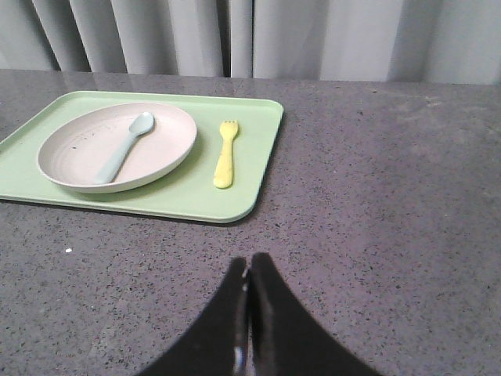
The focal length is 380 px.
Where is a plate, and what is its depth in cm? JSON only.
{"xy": [75, 152], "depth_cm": 51.8}
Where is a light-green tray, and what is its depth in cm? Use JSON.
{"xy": [185, 195], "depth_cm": 44.1}
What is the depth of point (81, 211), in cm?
43.4
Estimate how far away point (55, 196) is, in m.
0.453
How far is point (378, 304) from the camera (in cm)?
31.9
